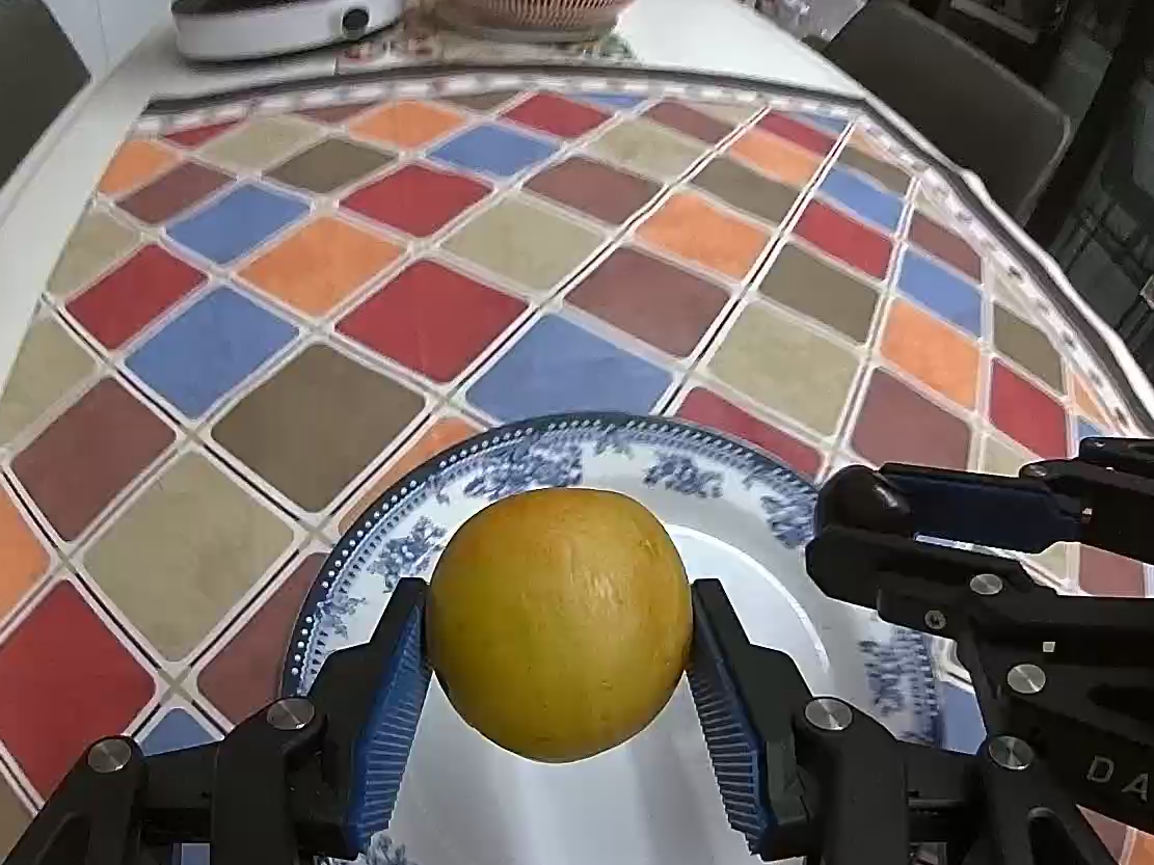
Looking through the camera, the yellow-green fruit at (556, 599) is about 9.2 cm away.
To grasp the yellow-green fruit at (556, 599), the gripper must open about 4.4 cm.
